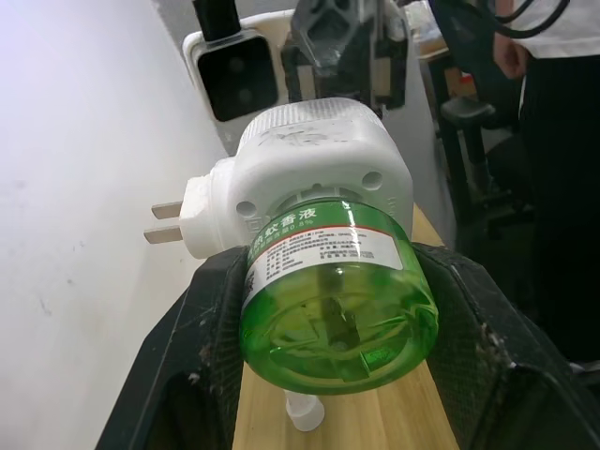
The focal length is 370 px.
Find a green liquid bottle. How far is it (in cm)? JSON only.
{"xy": [333, 292], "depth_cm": 6.6}
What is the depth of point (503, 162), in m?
0.872
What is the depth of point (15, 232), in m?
0.259
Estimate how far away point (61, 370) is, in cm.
25.5
